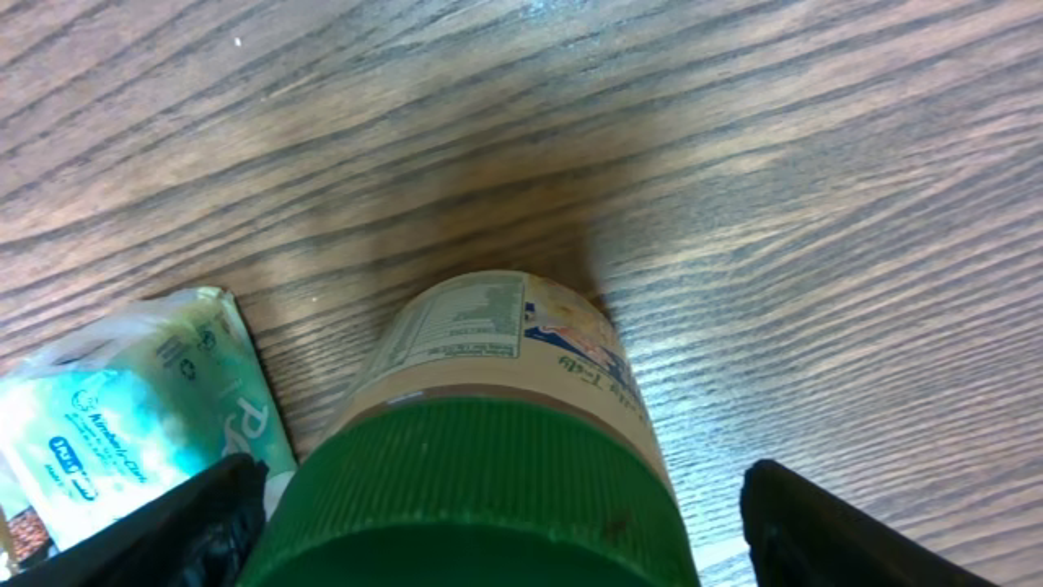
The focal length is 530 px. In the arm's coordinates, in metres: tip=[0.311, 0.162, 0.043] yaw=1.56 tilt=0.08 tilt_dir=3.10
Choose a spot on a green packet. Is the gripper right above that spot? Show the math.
Green packet: at (136, 400)
Where the gripper would land: (516, 357)
Offset right in the image ≈ -0.068 m
Offset up in the image ≈ 0.014 m (measured parallel to the ground, though from here the point appears below the landing spot)
Image right, in the arm's axes = (cos(yaw), sin(yaw)) = (cos(1.56), sin(1.56)) = (0.011, 1.000)
Image up, in the arm's axes = (-sin(yaw), cos(yaw)) = (-1.000, 0.011)
Move = offset right × image right + offset up × image up = -0.068 × (0.011, 1.000) + 0.014 × (-1.000, 0.011) = (-0.015, -0.068) m
Goal = tip + move = (0.311, 0.162) + (-0.015, -0.068) = (0.296, 0.094) m
Length of the move = √((-0.015)² + (-0.068)²) = 0.070 m
Lined up (within 0.02 m)? 0.070 ≥ 0.02, so no
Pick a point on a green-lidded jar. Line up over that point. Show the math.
Green-lidded jar: at (483, 480)
Where the gripper would land: (516, 357)
Offset right in the image ≈ -0.003 m
Offset up in the image ≈ 0.024 m (measured parallel to the ground, though from here the point appears below the landing spot)
Image right, in the arm's axes = (cos(yaw), sin(yaw)) = (cos(1.56), sin(1.56)) = (0.011, 1.000)
Image up, in the arm's axes = (-sin(yaw), cos(yaw)) = (-1.000, 0.011)
Move = offset right × image right + offset up × image up = -0.003 × (0.011, 1.000) + 0.024 × (-1.000, 0.011) = (-0.024, -0.003) m
Goal = tip + move = (0.311, 0.162) + (-0.024, -0.003) = (0.287, 0.159) m
Length of the move = √((-0.024)² + (-0.003)²) = 0.024 m
Lined up before the move (within 0.02 m)? 0.024 ≥ 0.02, so no
